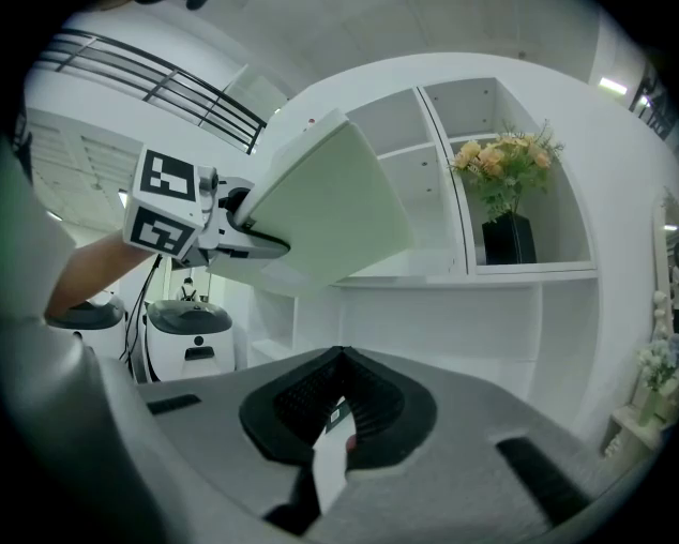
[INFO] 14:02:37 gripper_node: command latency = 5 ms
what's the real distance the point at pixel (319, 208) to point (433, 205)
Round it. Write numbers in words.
nineteen inches
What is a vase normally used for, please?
Holding flowers
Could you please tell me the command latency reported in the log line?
5 ms
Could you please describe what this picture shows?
A fisheye view from a gripper shows another gripper with square black-and-white markers holding a large pale, flat object in front of white shelving in a bright room.
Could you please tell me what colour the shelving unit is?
The shelving unit is white.
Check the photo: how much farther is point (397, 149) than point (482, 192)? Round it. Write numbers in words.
thirteen inches
